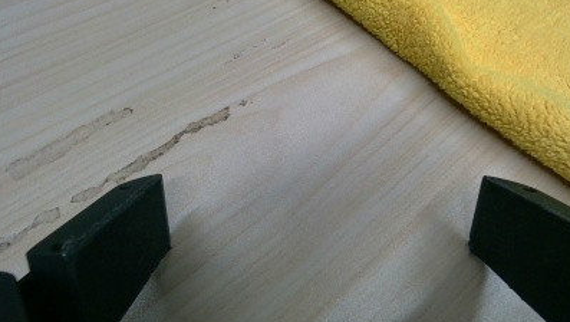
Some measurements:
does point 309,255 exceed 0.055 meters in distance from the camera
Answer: Yes.
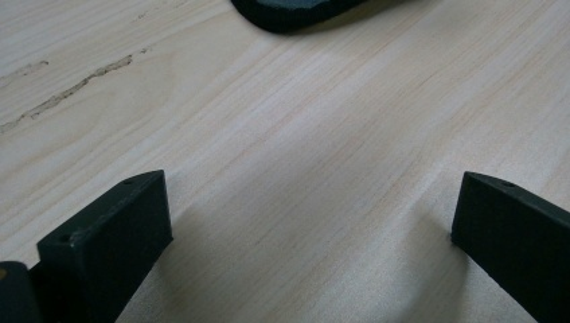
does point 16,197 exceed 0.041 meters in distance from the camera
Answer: Yes.
